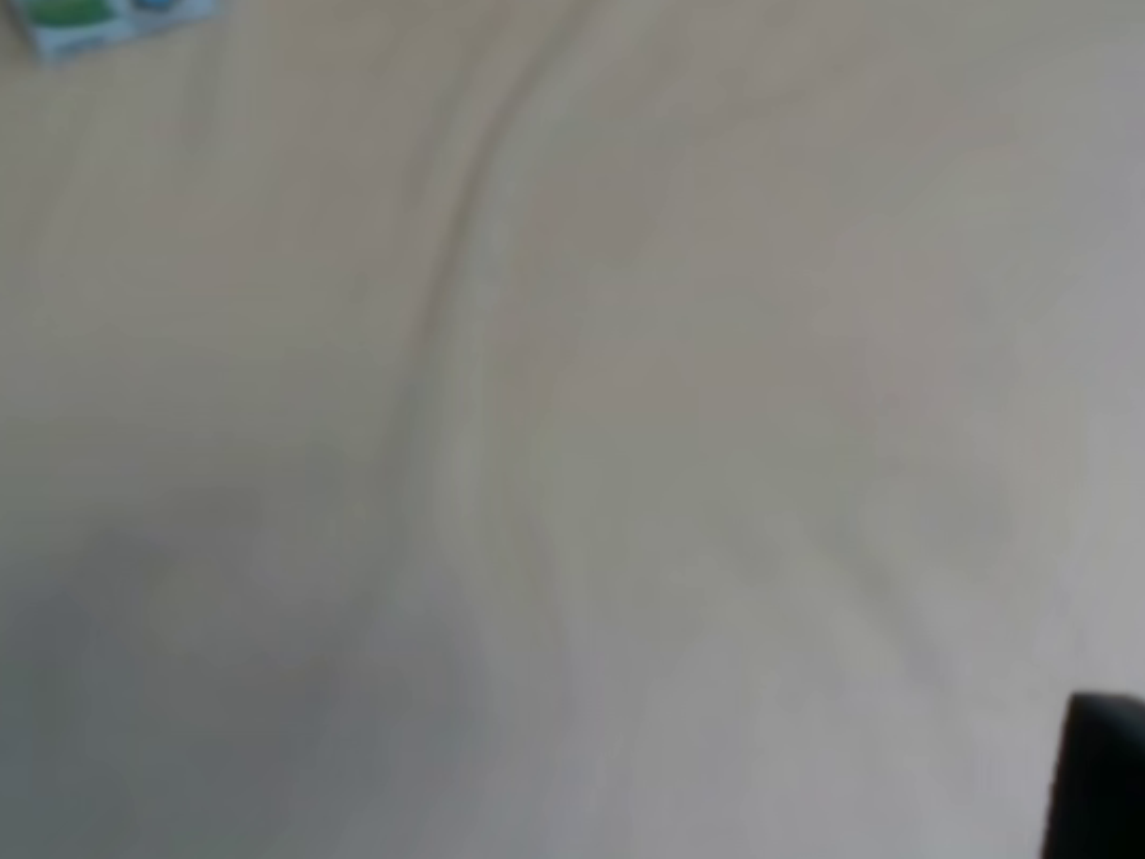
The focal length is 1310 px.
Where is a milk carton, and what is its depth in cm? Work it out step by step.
Location: (73, 13)
Opposite edges: (22, 18), (201, 18)
Apparent size = 201 - 22 = 179 px
Actual size ~ 5.8 cm
Depth = focal length * actual size / apparent size = 1310 * 5.8 / 179 = 42.4 cm
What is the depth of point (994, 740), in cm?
37.0
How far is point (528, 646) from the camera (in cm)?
37.5
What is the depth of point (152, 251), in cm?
42.2
